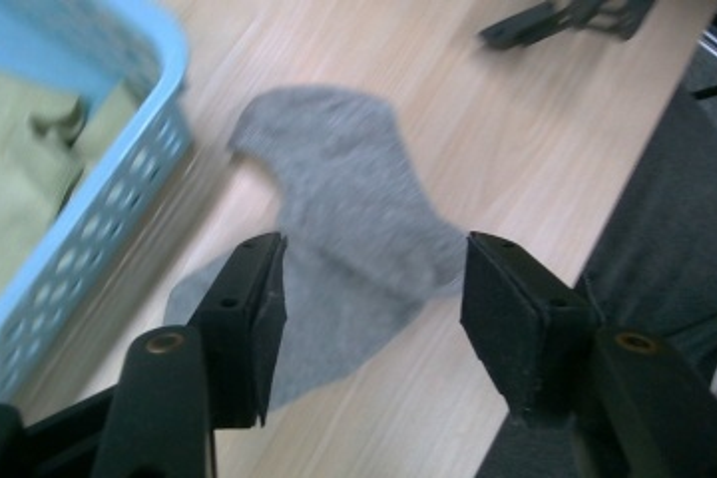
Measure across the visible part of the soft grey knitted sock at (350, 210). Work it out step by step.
Actual span ≈ 14.2 cm
Opposite edges: (332, 89), (373, 352)
Apparent span = sqrt((373 - 332)^2 + (352 - 89)^2) = 266 px
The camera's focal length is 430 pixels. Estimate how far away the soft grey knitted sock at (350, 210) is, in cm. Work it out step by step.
Distance from the camera = focal length * actual span / apparent span = 430 * 14.2 / 266 = 23.0 cm
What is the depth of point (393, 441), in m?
0.228
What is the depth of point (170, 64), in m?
0.137
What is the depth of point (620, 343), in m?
0.065
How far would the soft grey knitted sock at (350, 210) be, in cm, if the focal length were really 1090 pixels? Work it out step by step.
Distance from the camera = focal length * actual span / apparent span = 1090 * 14.2 / 266 = 58.2 cm
